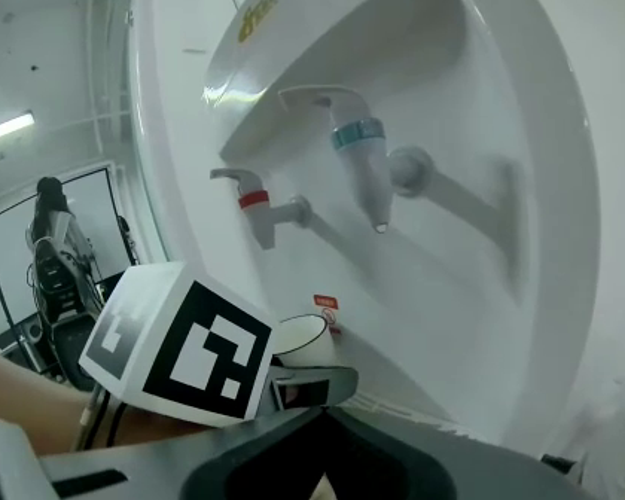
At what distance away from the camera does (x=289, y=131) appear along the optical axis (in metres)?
0.168

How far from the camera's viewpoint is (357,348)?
0.193 meters

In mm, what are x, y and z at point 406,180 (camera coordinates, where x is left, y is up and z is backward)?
(-51, 39, -118)

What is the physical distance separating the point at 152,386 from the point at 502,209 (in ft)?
0.548

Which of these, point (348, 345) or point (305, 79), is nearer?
point (305, 79)

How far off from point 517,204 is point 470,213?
0.075 feet

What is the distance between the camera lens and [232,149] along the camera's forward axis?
21.0 cm

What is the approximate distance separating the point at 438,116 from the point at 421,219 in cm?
5.5

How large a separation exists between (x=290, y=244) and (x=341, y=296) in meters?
0.071

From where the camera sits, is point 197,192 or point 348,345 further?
point 197,192

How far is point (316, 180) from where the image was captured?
17.4 centimetres

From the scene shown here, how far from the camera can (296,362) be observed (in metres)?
0.164

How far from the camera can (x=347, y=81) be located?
11.9cm

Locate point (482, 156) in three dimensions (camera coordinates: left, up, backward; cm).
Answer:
(-7.6, 4.6, -8.5)

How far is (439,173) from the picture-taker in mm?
104

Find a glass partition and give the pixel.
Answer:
(20, 84)

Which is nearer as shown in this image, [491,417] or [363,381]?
[491,417]

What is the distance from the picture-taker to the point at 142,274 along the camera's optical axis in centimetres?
10.0
